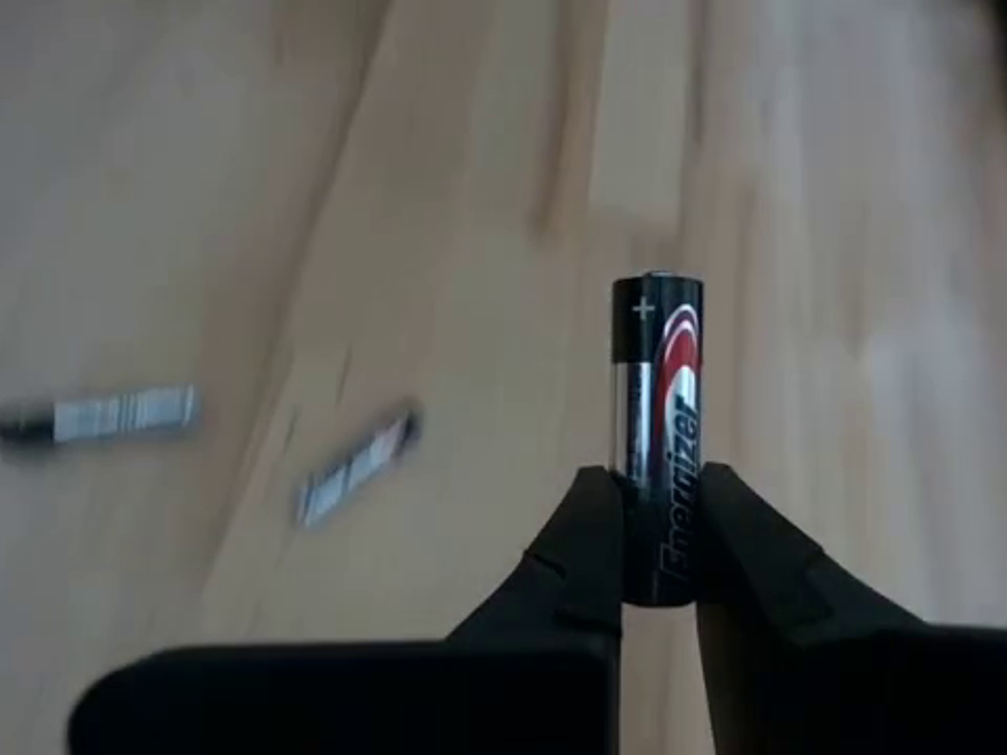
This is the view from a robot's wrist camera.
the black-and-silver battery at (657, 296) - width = 0.013 m
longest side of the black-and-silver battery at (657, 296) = 0.047 m
